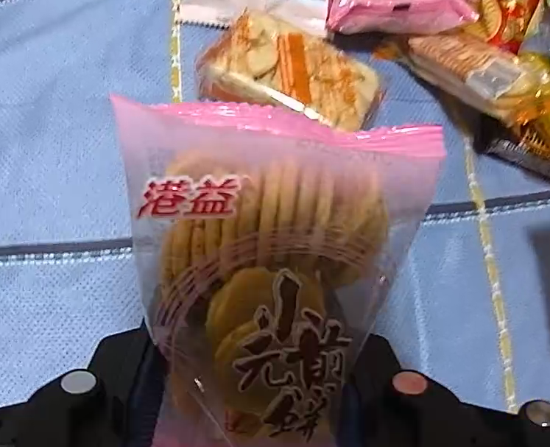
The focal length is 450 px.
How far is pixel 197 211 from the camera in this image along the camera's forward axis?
3.44 inches

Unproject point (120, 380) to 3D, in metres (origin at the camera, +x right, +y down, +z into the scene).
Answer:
(-0.029, 0.031, 0.081)

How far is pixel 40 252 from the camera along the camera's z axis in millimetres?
191

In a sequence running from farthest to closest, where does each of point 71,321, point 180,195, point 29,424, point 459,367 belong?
point 459,367
point 71,321
point 180,195
point 29,424

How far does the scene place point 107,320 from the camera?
189 millimetres

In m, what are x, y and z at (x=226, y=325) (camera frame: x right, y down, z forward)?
(-0.009, 0.020, 0.085)

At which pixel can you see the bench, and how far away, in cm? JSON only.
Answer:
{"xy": [12, 158], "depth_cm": 20.0}

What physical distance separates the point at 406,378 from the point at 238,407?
0.116ft

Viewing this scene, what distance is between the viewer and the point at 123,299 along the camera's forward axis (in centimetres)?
19.3

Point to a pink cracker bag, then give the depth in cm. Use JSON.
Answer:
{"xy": [270, 261], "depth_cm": 8.7}

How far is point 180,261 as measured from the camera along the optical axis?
8.7 cm

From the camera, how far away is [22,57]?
8.45 inches

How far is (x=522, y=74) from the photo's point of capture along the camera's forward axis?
7.48 inches

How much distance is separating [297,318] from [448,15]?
0.196 metres

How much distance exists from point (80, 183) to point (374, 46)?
18.1 cm

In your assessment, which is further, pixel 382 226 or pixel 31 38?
pixel 31 38

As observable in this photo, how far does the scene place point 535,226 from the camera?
0.234 m

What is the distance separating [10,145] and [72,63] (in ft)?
0.185

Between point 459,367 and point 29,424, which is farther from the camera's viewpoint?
point 459,367
